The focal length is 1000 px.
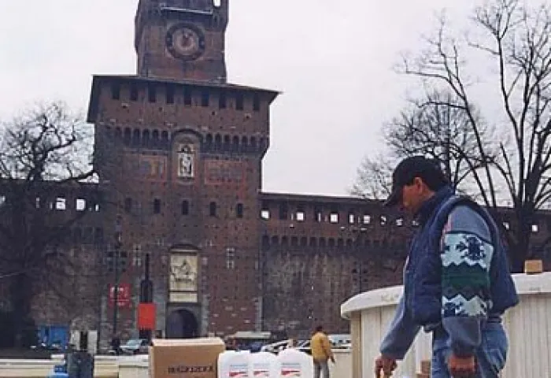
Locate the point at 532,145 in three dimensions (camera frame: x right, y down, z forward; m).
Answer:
(6.75, -1.15, 26.38)

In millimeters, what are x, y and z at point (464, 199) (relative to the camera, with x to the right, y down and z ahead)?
(654, 37, 3482)

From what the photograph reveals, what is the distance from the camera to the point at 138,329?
159 ft

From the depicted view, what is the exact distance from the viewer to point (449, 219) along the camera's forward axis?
11.2 ft

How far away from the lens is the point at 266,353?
11211mm

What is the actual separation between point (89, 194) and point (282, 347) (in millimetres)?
12543

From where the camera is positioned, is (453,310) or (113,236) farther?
(113,236)

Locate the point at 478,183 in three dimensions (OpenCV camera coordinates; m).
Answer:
(5.51, -0.16, 27.20)

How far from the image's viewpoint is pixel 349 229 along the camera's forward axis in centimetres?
5412

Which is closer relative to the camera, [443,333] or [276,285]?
[443,333]

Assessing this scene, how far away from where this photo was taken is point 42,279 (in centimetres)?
3819

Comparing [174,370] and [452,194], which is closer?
[452,194]

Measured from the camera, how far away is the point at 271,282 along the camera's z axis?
5181 centimetres

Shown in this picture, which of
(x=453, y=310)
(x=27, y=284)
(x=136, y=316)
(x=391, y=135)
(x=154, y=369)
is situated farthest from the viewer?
(x=136, y=316)

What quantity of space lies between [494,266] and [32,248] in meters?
35.1

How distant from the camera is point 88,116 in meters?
53.2

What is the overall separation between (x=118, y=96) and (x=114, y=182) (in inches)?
251

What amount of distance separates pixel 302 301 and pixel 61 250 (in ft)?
43.9

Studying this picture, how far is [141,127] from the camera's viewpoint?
51062 millimetres

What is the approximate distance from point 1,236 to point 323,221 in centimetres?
2097

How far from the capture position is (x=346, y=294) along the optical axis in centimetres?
5347

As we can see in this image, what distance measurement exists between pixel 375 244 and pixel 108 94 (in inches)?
757

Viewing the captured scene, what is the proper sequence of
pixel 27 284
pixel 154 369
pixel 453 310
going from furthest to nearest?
pixel 27 284
pixel 154 369
pixel 453 310
